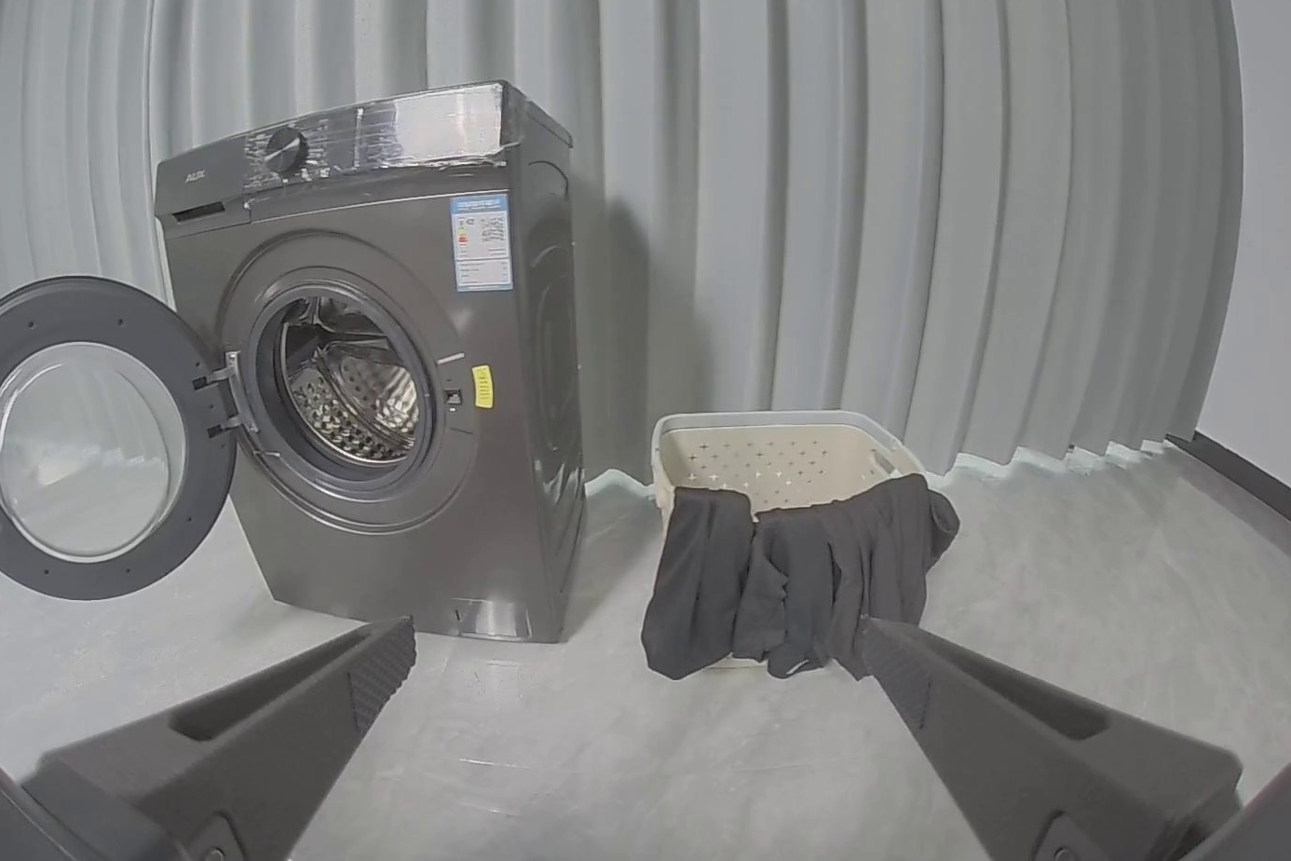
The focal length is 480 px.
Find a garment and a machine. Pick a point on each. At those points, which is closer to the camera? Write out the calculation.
Garment: at (686, 633), depth ≈ 57.6 cm
Machine: at (345, 349), depth ≈ 91.9 cm
Compare the depths: 57.6 < 91.9
Answer: garment
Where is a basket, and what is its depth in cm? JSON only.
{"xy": [786, 458], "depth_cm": 84.6}
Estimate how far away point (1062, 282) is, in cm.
108.2
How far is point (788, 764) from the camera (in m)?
0.55
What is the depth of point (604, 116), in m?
1.02
